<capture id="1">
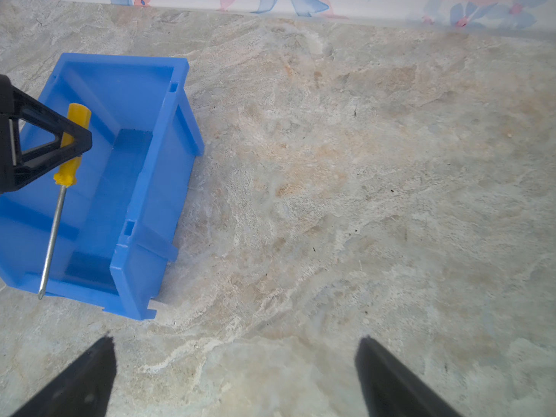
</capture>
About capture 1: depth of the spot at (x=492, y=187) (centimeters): 32.9
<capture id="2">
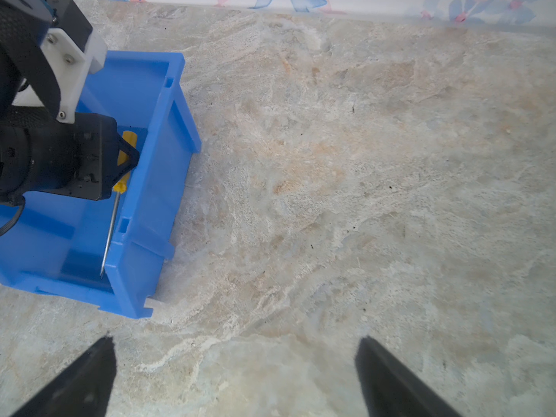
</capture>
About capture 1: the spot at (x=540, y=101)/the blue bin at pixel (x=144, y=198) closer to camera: blue bin at pixel (x=144, y=198)
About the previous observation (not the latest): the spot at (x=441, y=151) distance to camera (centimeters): 34.3
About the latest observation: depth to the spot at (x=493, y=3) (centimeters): 41.1
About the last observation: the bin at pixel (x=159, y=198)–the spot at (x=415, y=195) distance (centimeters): 28.6
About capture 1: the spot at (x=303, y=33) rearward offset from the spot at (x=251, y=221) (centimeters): 10.1
